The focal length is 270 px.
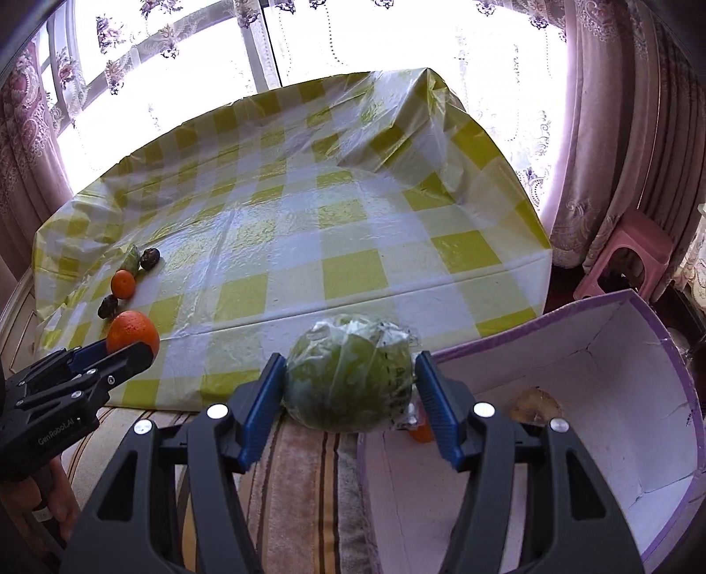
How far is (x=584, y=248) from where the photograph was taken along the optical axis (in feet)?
2.61

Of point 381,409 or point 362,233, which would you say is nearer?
point 381,409

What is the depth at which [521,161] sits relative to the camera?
76.2 cm

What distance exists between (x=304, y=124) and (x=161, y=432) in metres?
0.60

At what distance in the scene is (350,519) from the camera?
0.13 metres

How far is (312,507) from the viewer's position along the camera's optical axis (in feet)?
0.42

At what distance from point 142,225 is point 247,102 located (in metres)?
0.38

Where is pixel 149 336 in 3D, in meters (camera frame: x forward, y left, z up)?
(0.143, 0.135, -0.031)

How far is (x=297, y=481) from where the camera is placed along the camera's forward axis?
0.14 metres

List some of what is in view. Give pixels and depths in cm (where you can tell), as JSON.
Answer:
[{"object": "purple box", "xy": [652, 349]}, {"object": "wrapped green fruit", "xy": [349, 380], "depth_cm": 9.2}]

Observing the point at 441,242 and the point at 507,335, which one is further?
the point at 441,242

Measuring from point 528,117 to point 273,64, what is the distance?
79.2 cm

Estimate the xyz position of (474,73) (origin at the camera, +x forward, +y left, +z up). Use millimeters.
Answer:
(528, -347, 619)

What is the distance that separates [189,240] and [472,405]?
42.0cm

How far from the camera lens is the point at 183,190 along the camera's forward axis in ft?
1.68

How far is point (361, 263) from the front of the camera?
25.7cm

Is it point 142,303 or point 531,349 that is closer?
point 531,349

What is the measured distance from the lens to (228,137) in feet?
1.74
